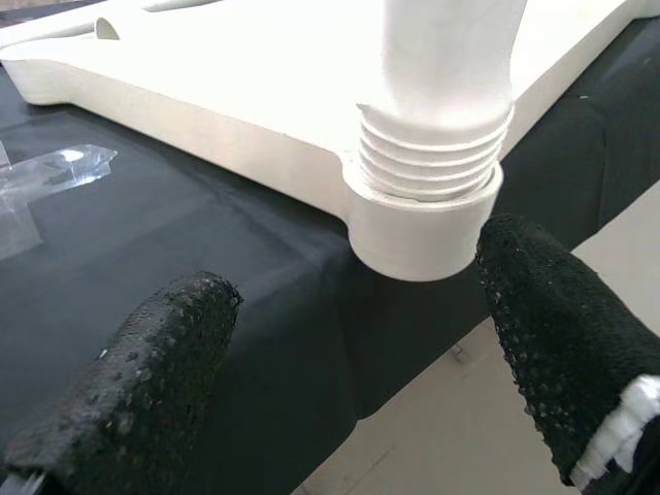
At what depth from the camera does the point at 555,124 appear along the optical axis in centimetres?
25.8

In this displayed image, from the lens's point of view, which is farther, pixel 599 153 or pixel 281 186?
pixel 599 153

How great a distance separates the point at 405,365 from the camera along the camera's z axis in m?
0.227

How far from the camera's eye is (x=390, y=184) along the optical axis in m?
0.125

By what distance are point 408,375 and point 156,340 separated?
0.188 m

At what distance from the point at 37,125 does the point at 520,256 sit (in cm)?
35.5

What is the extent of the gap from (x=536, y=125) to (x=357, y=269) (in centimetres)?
16.0

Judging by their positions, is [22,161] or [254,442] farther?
[22,161]

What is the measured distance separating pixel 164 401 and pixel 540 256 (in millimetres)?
70

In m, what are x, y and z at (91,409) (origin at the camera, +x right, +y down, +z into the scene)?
(-0.033, 0.023, 0.056)

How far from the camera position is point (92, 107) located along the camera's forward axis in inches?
12.35

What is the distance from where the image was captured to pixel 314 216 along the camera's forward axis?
0.200m

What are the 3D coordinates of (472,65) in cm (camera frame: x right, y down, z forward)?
(3.5, -4.4, 10.3)

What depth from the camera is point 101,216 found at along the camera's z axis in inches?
8.41

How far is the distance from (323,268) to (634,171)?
30.5 centimetres

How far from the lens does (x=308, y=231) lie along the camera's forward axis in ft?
0.630

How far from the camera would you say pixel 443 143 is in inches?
4.36

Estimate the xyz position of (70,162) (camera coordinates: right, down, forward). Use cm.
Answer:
(-16.1, -5.1, 25.7)

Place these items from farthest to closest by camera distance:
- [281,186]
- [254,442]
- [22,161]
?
1. [22,161]
2. [281,186]
3. [254,442]

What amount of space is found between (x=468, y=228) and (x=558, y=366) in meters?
0.075

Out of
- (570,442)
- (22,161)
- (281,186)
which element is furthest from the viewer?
(22,161)

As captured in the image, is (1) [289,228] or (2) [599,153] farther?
(2) [599,153]

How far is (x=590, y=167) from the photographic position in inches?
11.34
